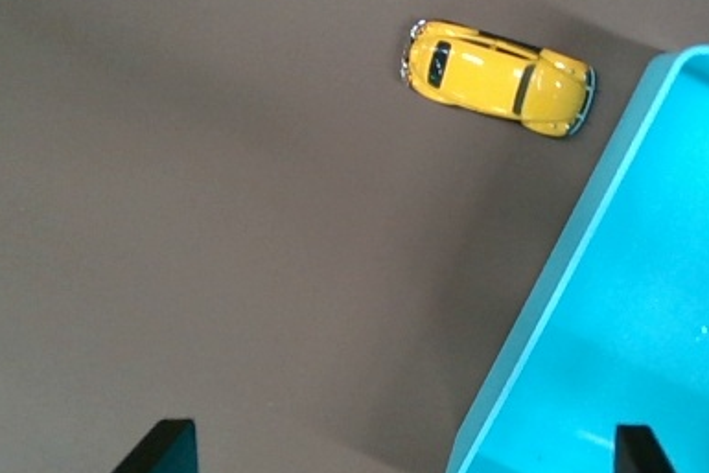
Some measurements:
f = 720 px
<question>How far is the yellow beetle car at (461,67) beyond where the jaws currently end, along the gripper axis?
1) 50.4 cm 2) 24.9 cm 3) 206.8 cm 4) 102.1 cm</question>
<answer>2</answer>
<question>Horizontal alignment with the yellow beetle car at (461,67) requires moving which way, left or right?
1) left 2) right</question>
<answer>2</answer>
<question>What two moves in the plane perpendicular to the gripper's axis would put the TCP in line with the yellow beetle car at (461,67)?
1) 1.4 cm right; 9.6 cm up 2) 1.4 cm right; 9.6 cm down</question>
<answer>1</answer>
